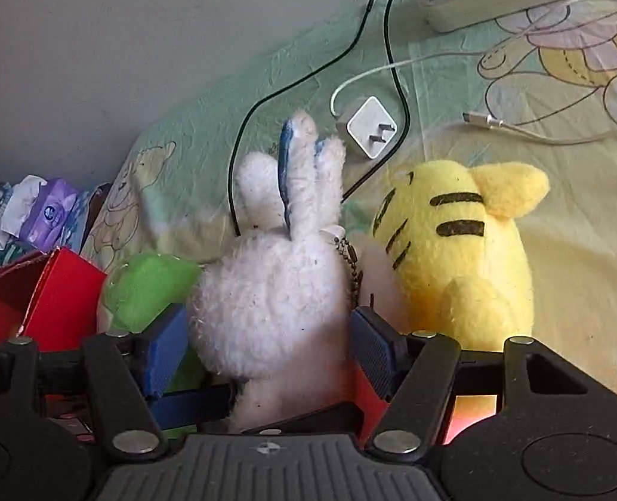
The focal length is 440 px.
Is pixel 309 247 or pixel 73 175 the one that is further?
pixel 73 175

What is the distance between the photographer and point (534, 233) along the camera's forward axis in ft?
0.74

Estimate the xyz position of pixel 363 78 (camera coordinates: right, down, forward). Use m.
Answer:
(0.056, -0.165, 0.407)

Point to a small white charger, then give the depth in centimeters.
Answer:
(372,127), 32.7 centimeters

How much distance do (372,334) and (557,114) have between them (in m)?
0.23

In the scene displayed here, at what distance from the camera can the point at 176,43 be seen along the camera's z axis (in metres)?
0.58

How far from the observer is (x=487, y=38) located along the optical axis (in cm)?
32.7

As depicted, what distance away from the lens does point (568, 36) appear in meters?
0.27

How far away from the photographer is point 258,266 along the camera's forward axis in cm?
15.4

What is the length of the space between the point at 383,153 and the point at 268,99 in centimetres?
22.7

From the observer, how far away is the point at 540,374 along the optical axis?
8.2cm

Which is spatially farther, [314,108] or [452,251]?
[314,108]

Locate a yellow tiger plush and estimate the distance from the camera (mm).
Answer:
(458,258), 136 mm

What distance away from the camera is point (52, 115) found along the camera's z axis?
73.4 centimetres

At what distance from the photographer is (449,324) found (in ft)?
0.42

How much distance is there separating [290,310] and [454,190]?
0.07 meters

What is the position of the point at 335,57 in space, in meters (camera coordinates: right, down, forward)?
(0.032, -0.214, 0.466)

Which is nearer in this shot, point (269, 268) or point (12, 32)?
point (269, 268)

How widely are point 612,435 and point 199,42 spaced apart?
2.136 ft
